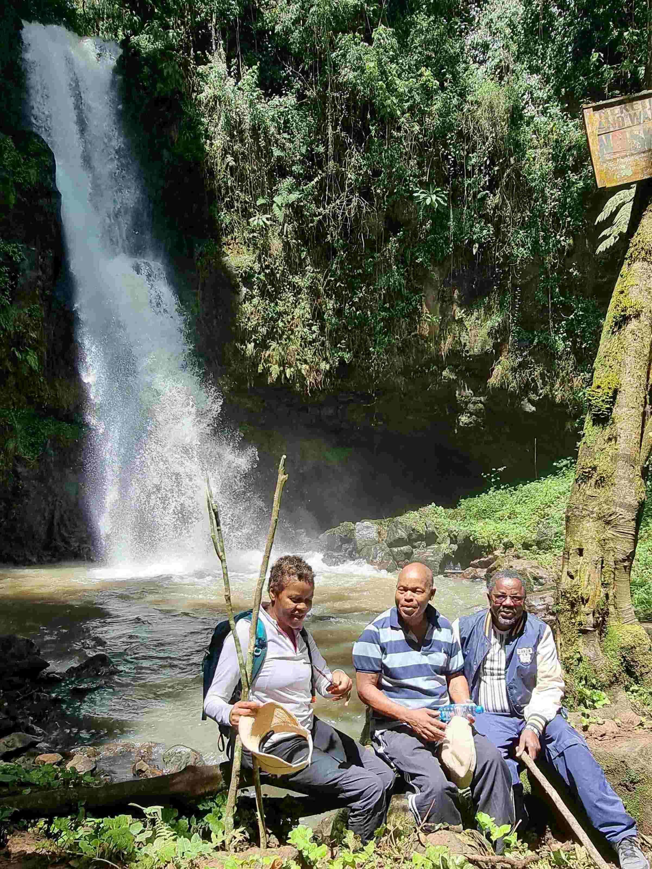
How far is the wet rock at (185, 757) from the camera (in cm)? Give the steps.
Opposite edges: (161, 768), (202, 757)
Actual span: about 31.9 cm
Span in the image = sqrt((202 - 161)^2 + (768 - 757)^2) = 42 px
Focal length: about 610 px
Distance from the camera = focal length * actual span / span in the image = 610 * 31.9 / 42 = 463.3 cm
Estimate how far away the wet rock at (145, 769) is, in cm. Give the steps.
Opposite edges: (132, 768), (163, 773)
Actual span: about 22.8 cm
Span in the image = sqrt((163 - 132)^2 + (773 - 768)^2) = 31 px
Distance from the camera = focal length * actual span / span in the image = 610 * 22.8 / 31 = 448.6 cm
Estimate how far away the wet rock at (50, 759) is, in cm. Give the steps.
Opposite edges: (35, 758), (63, 759)
Actual span: about 20.7 cm
Span in the image = sqrt((63 - 35)^2 + (759 - 758)^2) = 28 px
Distance from the camera = focal length * actual span / span in the image = 610 * 20.7 / 28 = 451.0 cm
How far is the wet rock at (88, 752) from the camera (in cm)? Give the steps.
Opposite edges: (75, 749), (99, 753)
Actual span: about 19.1 cm
Span in the image = sqrt((99 - 75)^2 + (753 - 749)^2) = 24 px
Distance from the camera = focal length * actual span / span in the image = 610 * 19.1 / 24 = 485.5 cm
